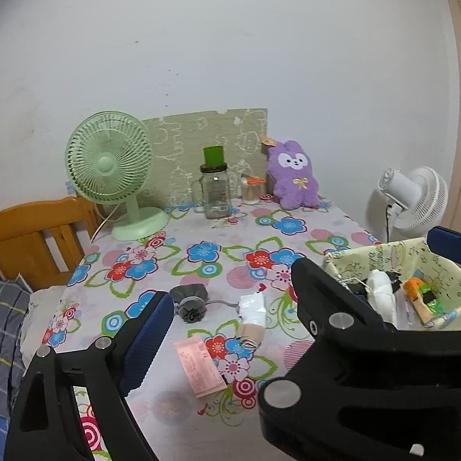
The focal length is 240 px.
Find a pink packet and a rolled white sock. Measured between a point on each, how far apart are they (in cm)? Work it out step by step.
Pink packet: pixel (199, 368), depth ≈ 24.9 cm
Rolled white sock: pixel (252, 309), depth ≈ 33.0 cm
Difference across the image ≈ 8.3 cm
Depth difference = 33.0 − 24.9 = 8.1 cm
Straight-line distance = √(difference across the image² + depth difference²) = √(8.3² + 8.1²) = 11.6 cm
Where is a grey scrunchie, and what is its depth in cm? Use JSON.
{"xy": [190, 303], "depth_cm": 31.3}
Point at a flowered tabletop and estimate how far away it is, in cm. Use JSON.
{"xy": [217, 252], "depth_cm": 48.4}
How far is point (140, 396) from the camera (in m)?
0.210
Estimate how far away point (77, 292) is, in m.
0.363
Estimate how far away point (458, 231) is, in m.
0.950
